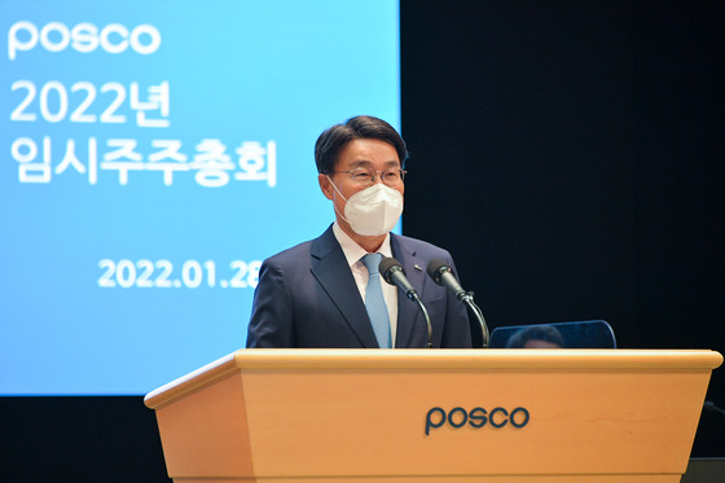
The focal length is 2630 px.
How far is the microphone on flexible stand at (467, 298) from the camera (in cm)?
469.8
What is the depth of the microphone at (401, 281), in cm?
470.7
